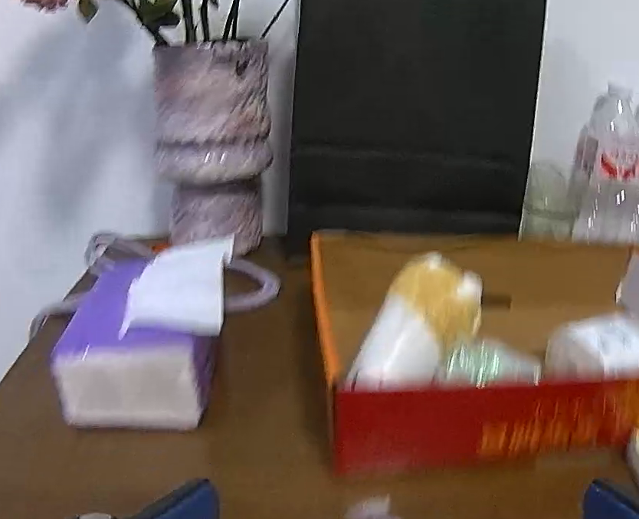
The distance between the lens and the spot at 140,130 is 69.9 centimeters.
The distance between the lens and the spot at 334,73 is 56.5 centimeters.
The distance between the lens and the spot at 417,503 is 30.6 centimeters.
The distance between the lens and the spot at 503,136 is 57.4 centimeters.
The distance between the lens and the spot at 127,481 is 32.4 centimeters.
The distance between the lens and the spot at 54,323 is 51.2 centimeters.
